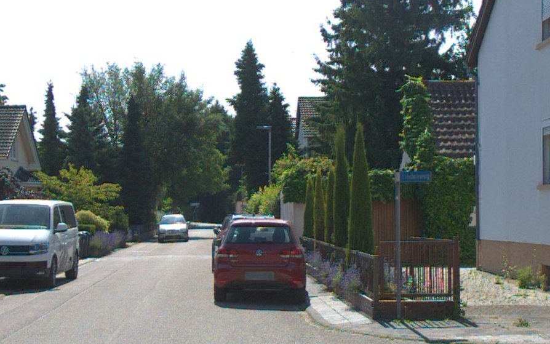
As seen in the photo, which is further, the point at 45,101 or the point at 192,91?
the point at 192,91

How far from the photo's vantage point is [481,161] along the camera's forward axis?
24.8m

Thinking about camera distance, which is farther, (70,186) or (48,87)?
(48,87)

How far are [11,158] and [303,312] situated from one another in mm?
33568

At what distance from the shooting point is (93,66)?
67898 mm

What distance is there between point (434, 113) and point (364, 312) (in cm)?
1653

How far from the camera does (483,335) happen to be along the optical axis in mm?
13202

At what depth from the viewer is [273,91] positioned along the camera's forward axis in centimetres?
6943

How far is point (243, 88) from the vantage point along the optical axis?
70.3 m

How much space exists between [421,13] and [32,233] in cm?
3783

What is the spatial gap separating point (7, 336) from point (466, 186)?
18530 mm

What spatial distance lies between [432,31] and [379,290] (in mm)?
46338

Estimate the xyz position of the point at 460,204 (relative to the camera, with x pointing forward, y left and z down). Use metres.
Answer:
(29.58, -5.47, 0.91)

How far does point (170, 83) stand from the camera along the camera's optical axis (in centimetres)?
6780

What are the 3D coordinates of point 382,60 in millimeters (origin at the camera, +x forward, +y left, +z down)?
(57303, -6105, -6043)

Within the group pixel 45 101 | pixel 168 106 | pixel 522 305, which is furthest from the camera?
pixel 168 106

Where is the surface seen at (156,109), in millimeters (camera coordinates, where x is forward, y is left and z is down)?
(65398, 7806, -3886)

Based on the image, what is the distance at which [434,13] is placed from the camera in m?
55.8

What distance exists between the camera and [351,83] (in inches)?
2168

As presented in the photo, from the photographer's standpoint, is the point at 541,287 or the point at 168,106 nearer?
the point at 541,287

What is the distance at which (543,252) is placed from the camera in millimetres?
20107

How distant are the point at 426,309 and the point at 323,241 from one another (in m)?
9.15

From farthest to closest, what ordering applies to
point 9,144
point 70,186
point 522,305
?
point 70,186 → point 9,144 → point 522,305
